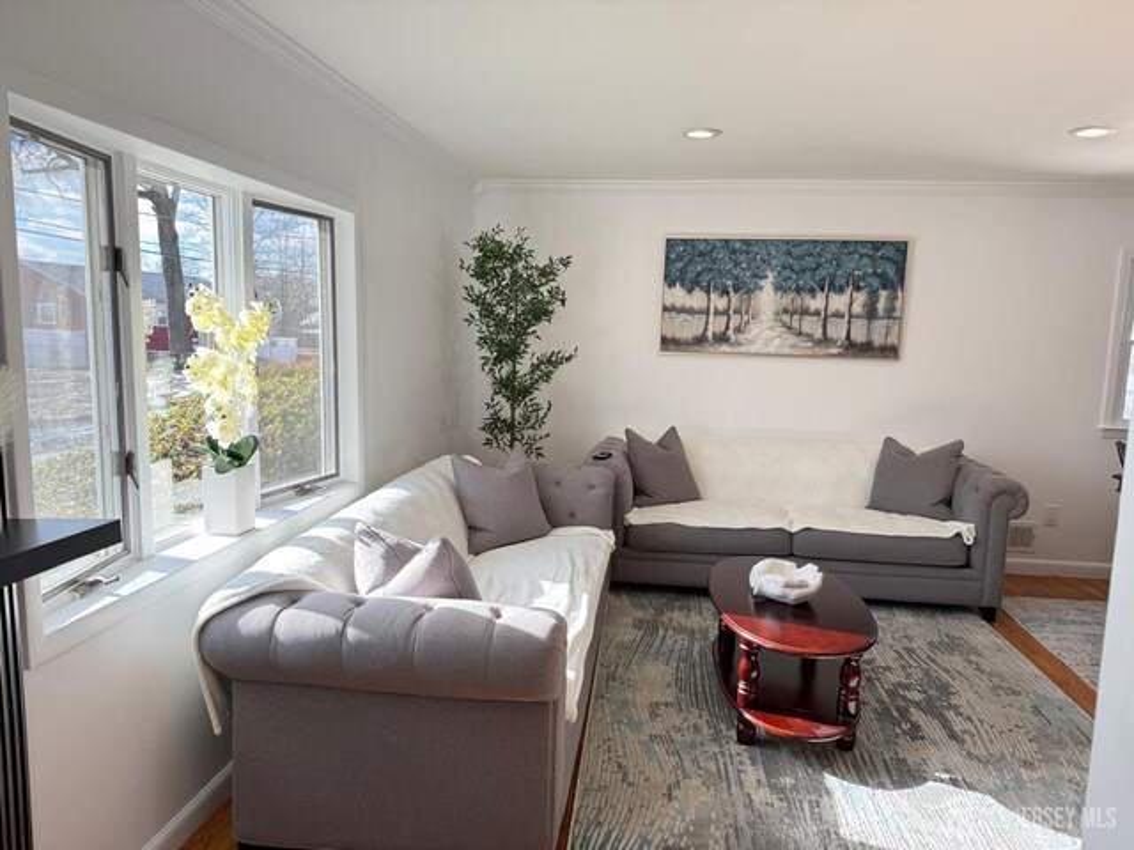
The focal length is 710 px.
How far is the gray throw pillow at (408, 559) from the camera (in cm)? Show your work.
Edges: (353, 560), (469, 565)
Physical size ≈ 35.2 cm
Apparent size = √((469 - 353)² + (565 - 560)²) = 116 px
Distance = focal length · physical size / apparent size = 710 · 35.2 / 116 = 215.4 cm
